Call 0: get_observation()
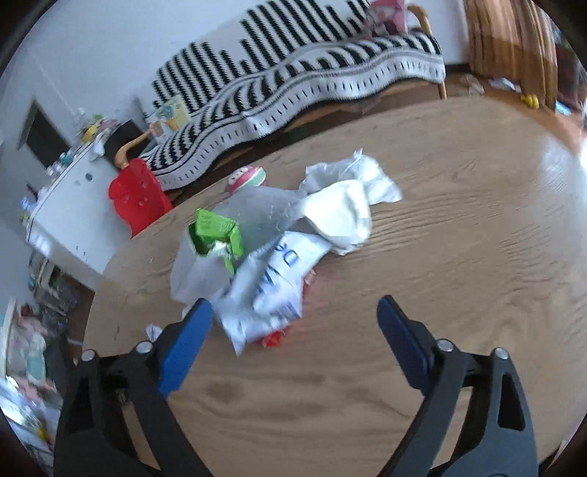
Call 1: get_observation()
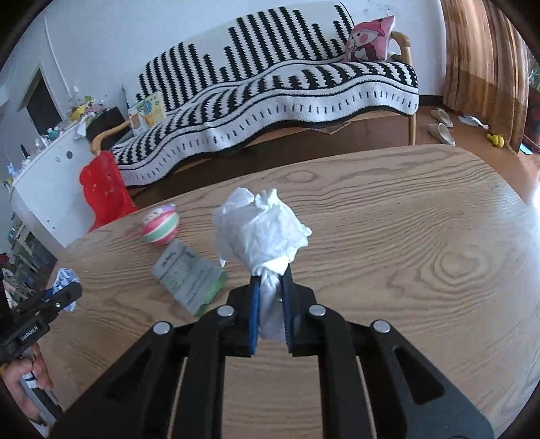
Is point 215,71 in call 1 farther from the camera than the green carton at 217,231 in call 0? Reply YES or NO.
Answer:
YES
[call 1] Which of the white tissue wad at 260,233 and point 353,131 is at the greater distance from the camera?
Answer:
point 353,131
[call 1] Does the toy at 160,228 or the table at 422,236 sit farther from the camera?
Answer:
the toy
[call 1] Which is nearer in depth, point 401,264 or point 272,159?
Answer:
point 401,264
